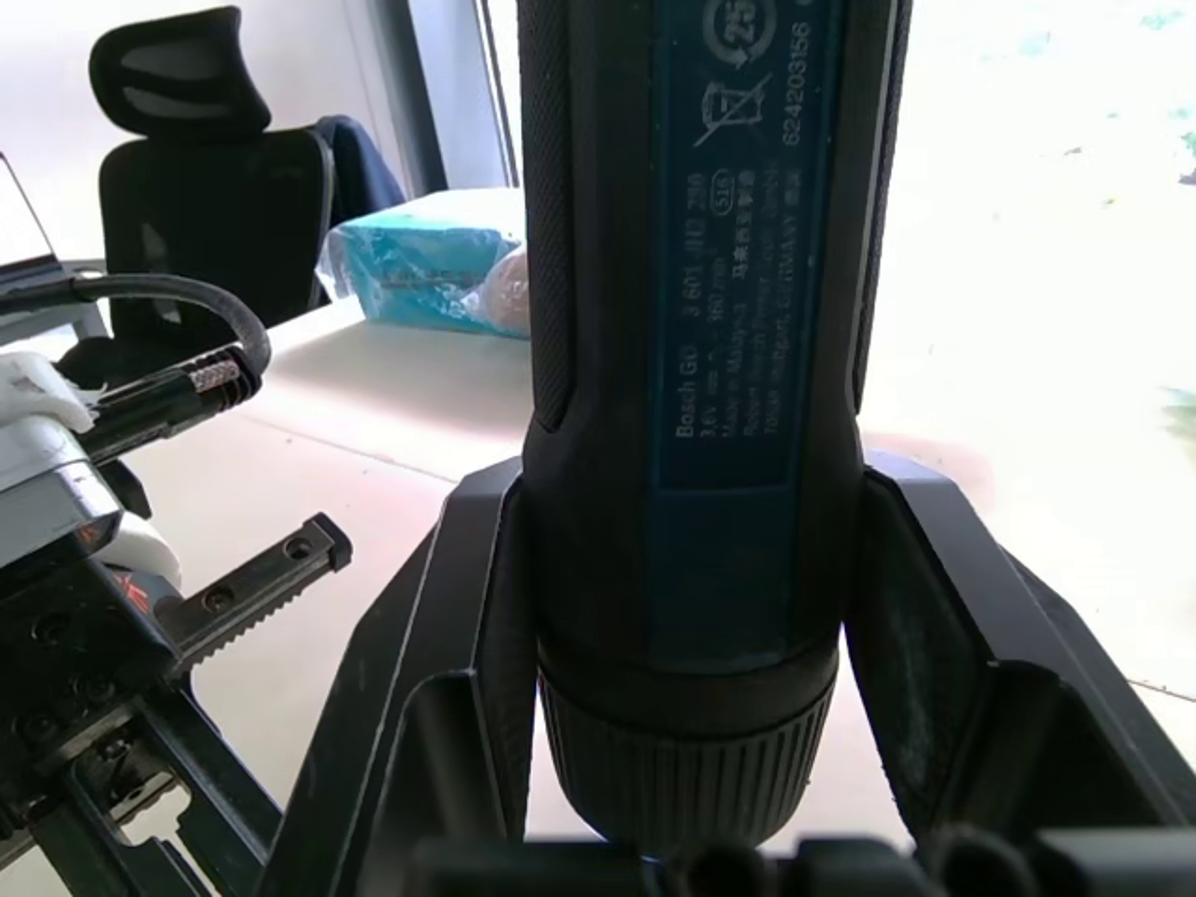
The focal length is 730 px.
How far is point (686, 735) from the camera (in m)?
0.080
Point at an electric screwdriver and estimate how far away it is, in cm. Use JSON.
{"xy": [707, 139], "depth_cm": 6.0}
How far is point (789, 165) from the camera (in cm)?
6.1
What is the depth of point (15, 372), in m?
0.125
